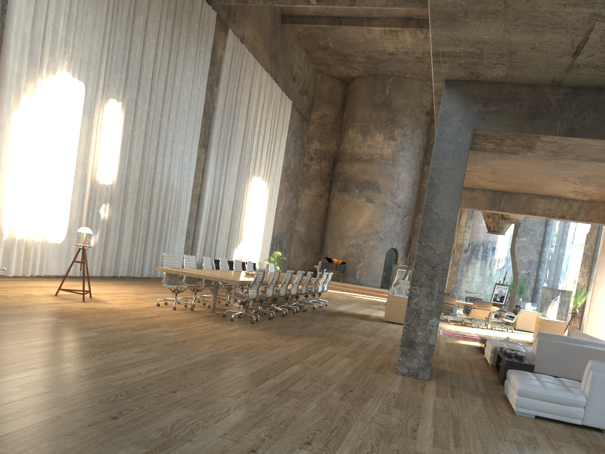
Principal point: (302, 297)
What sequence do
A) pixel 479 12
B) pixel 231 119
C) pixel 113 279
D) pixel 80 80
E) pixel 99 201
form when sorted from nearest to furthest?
pixel 479 12 → pixel 80 80 → pixel 99 201 → pixel 113 279 → pixel 231 119

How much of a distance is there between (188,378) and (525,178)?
31.7ft

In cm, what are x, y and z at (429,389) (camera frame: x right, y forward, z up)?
(153, 628, -111)

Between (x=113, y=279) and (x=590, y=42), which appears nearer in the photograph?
(x=590, y=42)

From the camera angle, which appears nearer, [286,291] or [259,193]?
[286,291]

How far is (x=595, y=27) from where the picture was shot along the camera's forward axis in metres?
4.82

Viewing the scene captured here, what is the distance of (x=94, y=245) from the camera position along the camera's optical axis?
12873 millimetres

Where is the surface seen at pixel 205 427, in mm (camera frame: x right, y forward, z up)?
(-713, 3811, -952)

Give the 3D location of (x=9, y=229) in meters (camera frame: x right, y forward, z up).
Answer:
(-5.84, 10.37, 1.36)

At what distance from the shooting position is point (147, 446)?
3.30 meters

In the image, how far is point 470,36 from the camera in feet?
17.6

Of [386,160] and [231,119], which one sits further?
[386,160]

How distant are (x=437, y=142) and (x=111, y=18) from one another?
929 cm

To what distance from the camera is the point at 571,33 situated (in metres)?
4.99

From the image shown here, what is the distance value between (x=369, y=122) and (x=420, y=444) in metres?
26.1

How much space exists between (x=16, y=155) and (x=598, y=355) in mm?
11224

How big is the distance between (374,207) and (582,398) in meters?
23.2

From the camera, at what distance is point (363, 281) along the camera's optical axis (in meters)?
28.2

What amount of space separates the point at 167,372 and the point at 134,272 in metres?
10.2

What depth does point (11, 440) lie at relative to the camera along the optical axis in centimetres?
308

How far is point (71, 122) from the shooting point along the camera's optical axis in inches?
450

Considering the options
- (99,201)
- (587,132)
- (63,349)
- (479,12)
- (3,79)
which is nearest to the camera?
(479,12)

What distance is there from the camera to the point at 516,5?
15.2 feet
